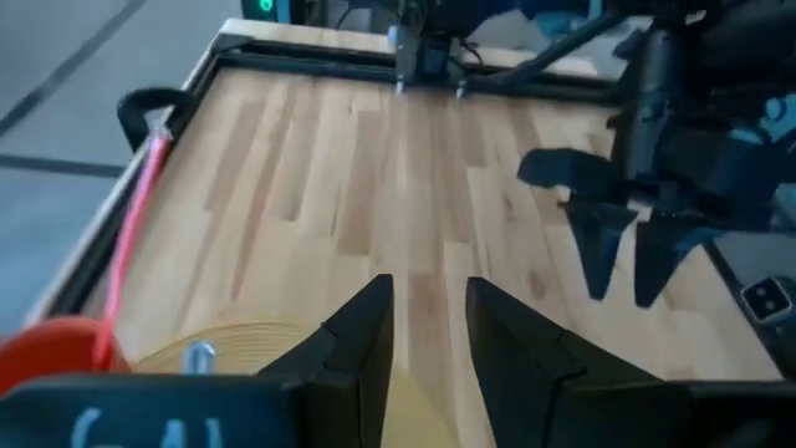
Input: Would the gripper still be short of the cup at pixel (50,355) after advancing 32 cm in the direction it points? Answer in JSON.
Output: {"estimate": false}
